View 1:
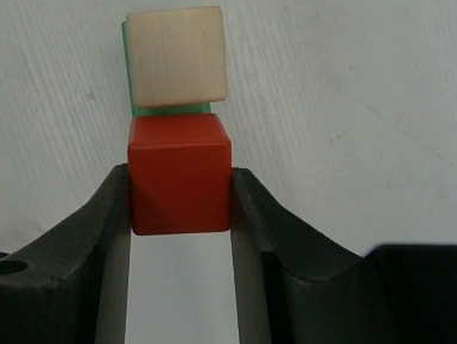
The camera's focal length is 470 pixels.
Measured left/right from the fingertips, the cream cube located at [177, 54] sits 0.1 in to the left.
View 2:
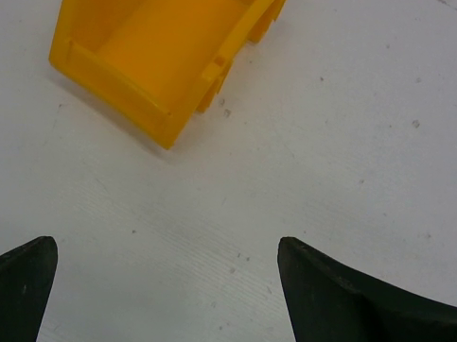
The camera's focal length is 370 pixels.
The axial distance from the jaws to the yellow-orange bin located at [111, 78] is 6.8 in.
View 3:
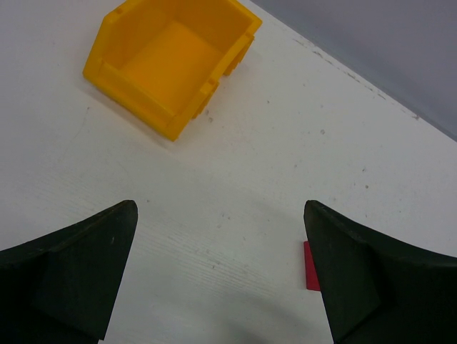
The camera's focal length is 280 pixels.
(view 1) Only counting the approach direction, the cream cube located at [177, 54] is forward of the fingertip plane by 1.0 in.
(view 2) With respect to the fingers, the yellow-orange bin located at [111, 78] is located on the left.
